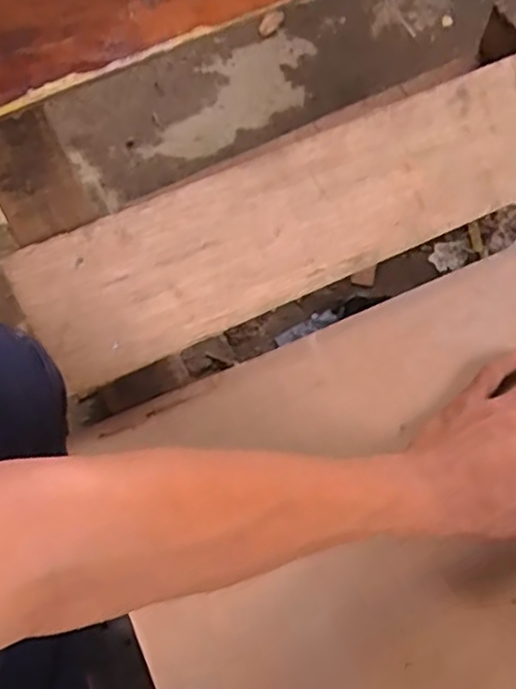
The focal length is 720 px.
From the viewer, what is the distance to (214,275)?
1.599 feet

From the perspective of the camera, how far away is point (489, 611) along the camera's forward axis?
17.67 inches

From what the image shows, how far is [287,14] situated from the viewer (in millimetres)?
1149

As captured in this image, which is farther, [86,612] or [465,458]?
[465,458]

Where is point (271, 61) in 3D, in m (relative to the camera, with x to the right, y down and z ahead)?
(0.021, -0.438, 1.105)

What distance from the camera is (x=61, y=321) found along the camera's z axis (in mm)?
468

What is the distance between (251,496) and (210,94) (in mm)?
886

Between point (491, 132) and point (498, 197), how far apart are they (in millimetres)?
48

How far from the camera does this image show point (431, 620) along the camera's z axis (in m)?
0.447

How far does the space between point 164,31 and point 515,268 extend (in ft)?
1.003

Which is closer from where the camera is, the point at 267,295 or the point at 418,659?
the point at 418,659

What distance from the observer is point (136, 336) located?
0.477 m

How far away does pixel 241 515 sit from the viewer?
316 mm

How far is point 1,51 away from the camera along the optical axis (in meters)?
0.452

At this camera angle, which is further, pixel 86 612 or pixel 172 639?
pixel 172 639

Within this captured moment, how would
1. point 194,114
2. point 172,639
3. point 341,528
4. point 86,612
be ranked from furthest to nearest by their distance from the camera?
point 194,114, point 172,639, point 341,528, point 86,612

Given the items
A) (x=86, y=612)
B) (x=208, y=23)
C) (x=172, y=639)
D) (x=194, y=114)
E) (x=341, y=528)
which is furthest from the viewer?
(x=194, y=114)

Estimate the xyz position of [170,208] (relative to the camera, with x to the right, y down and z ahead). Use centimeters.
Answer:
(-5.8, -9.1, 47.5)

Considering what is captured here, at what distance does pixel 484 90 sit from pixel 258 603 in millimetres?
392

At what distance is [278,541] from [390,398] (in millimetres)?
196

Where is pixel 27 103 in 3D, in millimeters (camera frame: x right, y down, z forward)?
(-148, -155, 459)

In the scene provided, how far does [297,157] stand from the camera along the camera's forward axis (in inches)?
19.37

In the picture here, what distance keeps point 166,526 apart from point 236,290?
0.234 meters
